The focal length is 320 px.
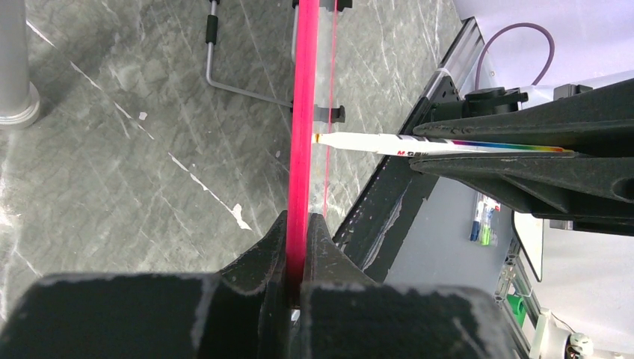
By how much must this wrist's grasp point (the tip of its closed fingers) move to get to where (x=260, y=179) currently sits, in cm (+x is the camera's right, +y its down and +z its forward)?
(-5.5, -2.0, 20.6)

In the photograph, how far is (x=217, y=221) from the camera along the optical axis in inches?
12.77

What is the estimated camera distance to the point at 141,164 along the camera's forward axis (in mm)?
279

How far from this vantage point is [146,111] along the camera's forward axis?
0.282 m

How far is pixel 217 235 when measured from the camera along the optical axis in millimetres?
324

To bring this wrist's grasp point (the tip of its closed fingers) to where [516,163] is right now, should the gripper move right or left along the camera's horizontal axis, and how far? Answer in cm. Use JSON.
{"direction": "right", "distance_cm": 9.1}

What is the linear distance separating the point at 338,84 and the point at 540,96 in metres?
0.275

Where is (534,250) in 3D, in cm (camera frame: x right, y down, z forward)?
(57.4, 18.1, 84.1)

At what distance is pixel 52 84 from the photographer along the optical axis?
0.240 meters

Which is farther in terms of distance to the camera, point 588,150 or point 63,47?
point 63,47

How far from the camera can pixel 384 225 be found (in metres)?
0.487

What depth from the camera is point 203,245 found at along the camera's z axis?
1.033 feet

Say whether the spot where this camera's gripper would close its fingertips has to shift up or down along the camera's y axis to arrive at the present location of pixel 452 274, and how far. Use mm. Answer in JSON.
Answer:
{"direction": "down", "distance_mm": 164}

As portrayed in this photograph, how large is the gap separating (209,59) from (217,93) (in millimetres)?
33

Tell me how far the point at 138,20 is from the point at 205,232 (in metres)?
0.199

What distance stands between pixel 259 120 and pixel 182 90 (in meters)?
0.084

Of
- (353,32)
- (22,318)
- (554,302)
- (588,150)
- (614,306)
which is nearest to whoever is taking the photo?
(22,318)

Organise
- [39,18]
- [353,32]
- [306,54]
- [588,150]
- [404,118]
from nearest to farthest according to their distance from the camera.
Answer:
[306,54]
[588,150]
[39,18]
[353,32]
[404,118]

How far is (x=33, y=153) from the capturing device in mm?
234

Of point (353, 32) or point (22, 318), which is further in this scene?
point (353, 32)

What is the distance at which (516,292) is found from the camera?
84.8 centimetres

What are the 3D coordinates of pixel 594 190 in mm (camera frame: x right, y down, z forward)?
(107, 3, 123)

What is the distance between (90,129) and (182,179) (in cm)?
8.2

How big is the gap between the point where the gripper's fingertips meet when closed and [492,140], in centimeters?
9.6

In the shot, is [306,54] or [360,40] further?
[360,40]

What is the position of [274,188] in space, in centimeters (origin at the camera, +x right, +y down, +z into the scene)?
(-4.8, 0.7, 36.7)

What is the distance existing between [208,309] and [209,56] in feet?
1.067
